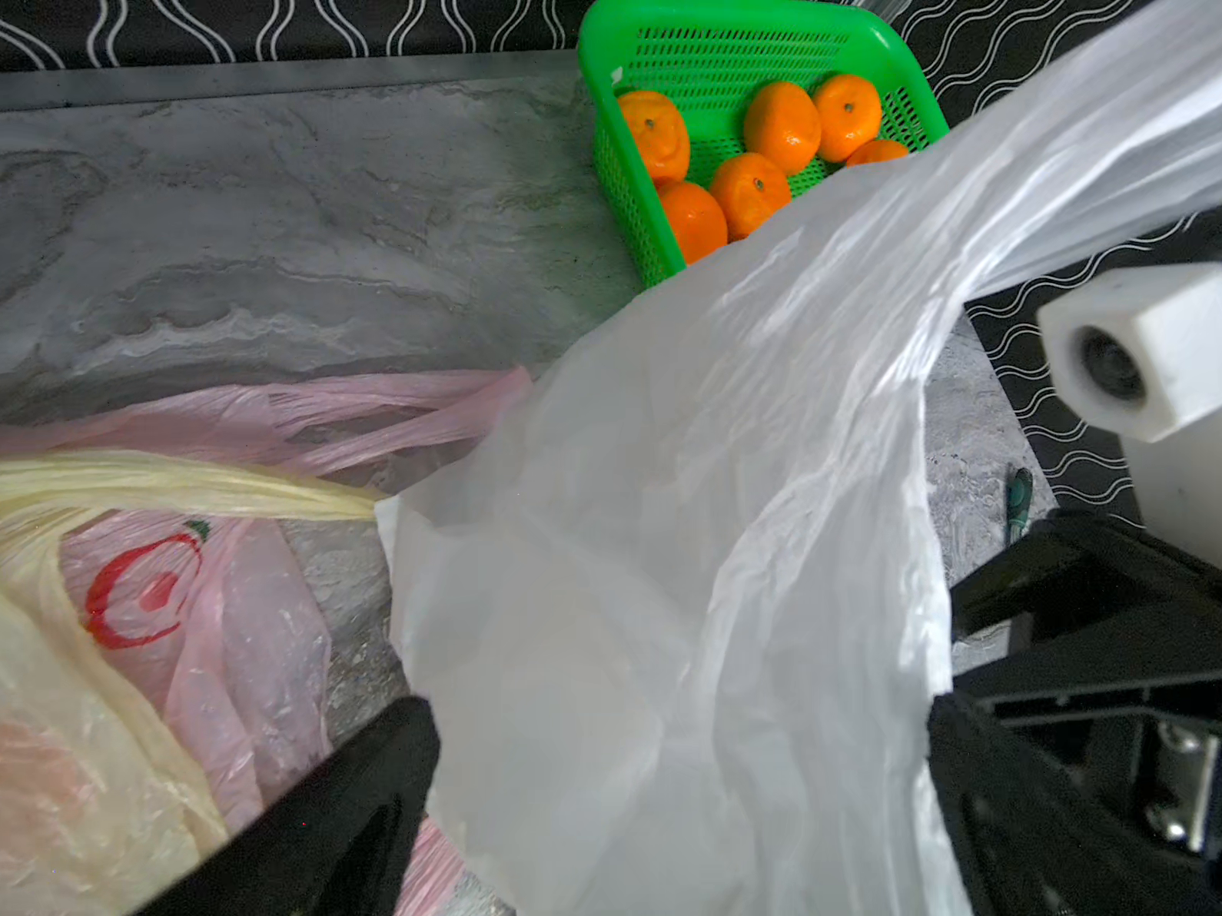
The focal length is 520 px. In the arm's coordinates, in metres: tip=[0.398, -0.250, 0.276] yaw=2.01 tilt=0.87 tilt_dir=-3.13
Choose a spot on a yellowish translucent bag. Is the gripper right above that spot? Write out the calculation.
Yellowish translucent bag: at (92, 818)
Where the gripper would land: (500, 645)
Gap right in the picture ≈ -0.153 m
Gap up in the picture ≈ -0.054 m
Picture right, in the arm's axes = (cos(yaw), sin(yaw)) = (cos(2.01), sin(2.01)) = (-0.425, 0.905)
Picture up, in the arm's axes = (-sin(yaw), cos(yaw)) = (-0.905, -0.425)
Move = gap right × picture right + gap up × picture up = -0.153 × (-0.425, 0.905) + (-0.054) × (-0.905, -0.425) = (0.114, -0.116) m
Target = tip + move = (0.398, -0.250) + (0.114, -0.116) = (0.512, -0.366) m
Distance to move = √(0.114² + (-0.116)²) = 0.163 m
Lined up (within 0.02 m)? 0.163 ≥ 0.02, so no
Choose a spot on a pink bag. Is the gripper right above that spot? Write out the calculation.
Pink bag: at (204, 619)
Where the gripper would land: (500, 645)
Gap right in the picture ≈ -0.145 m
Gap up in the picture ≈ 0.015 m
Picture right, in the arm's axes = (cos(yaw), sin(yaw)) = (cos(2.01), sin(2.01)) = (-0.425, 0.905)
Picture up, in the arm's axes = (-sin(yaw), cos(yaw)) = (-0.905, -0.425)
Move = gap right × picture right + gap up × picture up = -0.145 × (-0.425, 0.905) + 0.015 × (-0.905, -0.425) = (0.048, -0.138) m
Target = tip + move = (0.398, -0.250) + (0.048, -0.138) = (0.446, -0.388) m
Distance to move = √(0.048² + (-0.138)²) = 0.146 m
Lined up (within 0.02 m)? 0.146 ≥ 0.02, so no
